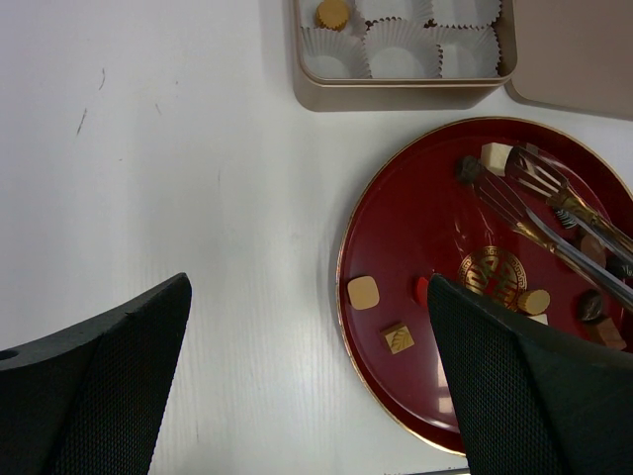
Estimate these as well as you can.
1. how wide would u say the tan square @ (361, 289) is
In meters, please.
0.025 meters
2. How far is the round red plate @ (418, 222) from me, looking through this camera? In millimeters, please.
355 millimeters
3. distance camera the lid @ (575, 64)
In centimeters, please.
38.2 centimeters
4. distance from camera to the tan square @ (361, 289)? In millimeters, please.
336 millimeters
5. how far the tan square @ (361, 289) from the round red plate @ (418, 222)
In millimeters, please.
83 millimeters
